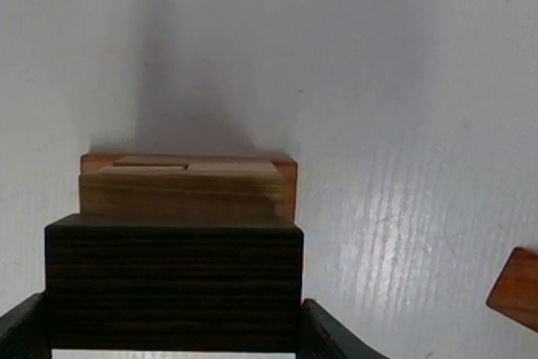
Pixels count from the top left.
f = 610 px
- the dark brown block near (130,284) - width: 2.9 cm
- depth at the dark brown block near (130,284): 13.7 cm
